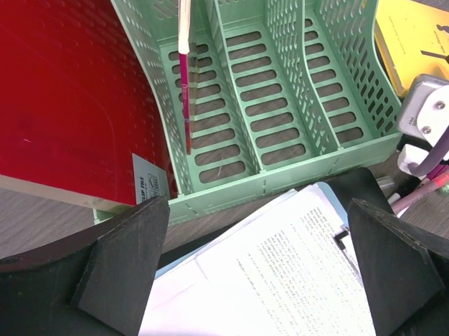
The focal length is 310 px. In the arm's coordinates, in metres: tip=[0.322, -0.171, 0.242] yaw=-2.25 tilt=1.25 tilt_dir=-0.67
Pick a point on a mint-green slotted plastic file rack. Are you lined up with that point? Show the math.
Mint-green slotted plastic file rack: at (297, 112)
Spot straight below the gripper: (261, 249)
Gap right in the picture ≈ 0.047 m
Gap up in the picture ≈ 0.181 m
Picture right, in the arm's axes = (cos(yaw), sin(yaw)) = (cos(-2.25), sin(-2.25)) = (-0.628, -0.778)
Picture up, in the arm's axes = (-sin(yaw), cos(yaw)) = (0.778, -0.628)
Move = gap right × picture right + gap up × picture up = 0.047 × (-0.628, -0.778) + 0.181 × (0.778, -0.628) = (0.111, -0.150) m
New position = tip + move = (0.322, -0.171) + (0.111, -0.150) = (0.433, -0.321) m
Distance to move = √(0.111² + (-0.150)²) = 0.187 m
Lined up (within 0.02 m)? 0.187 ≥ 0.02, so no
